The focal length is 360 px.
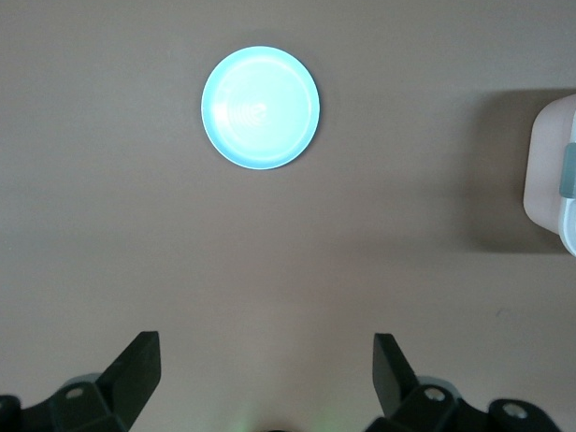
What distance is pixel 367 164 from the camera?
586 millimetres

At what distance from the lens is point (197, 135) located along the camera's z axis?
596mm

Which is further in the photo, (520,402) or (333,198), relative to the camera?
(333,198)

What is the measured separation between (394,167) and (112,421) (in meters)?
0.555

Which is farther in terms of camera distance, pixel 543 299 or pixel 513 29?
pixel 543 299

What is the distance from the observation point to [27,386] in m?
0.716

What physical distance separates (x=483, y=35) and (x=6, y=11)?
2.453ft

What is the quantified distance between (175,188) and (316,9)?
362 millimetres

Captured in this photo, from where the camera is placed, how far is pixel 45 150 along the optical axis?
620 mm

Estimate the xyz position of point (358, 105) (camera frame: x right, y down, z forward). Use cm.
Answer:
(11.1, -17.4, 56.9)

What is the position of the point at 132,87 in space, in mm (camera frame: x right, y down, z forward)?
(-254, -210, 589)

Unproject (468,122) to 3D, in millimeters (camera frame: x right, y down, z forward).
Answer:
(282, -145, 562)

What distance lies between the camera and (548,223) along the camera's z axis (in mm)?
508

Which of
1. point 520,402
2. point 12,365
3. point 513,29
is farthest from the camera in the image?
point 12,365

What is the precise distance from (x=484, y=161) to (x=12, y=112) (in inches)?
30.94

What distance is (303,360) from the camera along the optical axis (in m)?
0.662

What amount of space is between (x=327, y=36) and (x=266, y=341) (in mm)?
524

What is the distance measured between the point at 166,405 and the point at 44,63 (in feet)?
2.137

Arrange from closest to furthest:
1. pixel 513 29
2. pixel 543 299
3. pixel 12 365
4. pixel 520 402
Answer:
pixel 520 402 → pixel 513 29 → pixel 543 299 → pixel 12 365

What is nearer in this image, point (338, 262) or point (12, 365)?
point (338, 262)

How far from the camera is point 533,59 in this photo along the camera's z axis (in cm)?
53.7

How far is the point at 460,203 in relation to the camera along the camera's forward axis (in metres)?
0.587

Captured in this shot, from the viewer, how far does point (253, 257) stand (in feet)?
2.067
